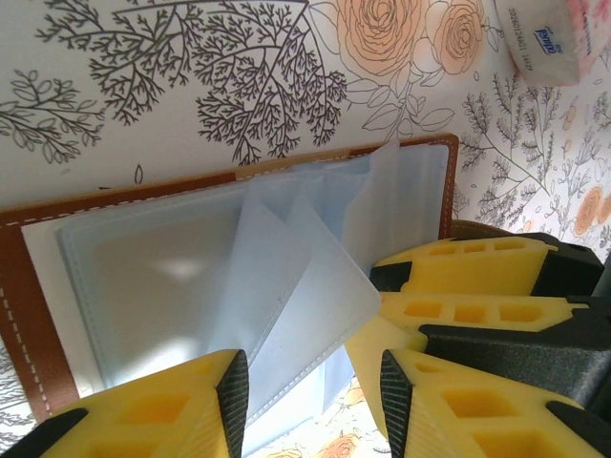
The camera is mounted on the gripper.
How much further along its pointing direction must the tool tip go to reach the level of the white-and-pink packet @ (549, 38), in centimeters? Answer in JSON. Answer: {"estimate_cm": 9.0}
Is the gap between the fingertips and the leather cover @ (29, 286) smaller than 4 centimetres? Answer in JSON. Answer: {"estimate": false}
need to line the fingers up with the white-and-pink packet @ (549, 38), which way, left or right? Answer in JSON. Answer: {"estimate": "right"}
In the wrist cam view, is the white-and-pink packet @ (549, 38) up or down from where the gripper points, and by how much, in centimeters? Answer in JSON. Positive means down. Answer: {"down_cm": -7.6}
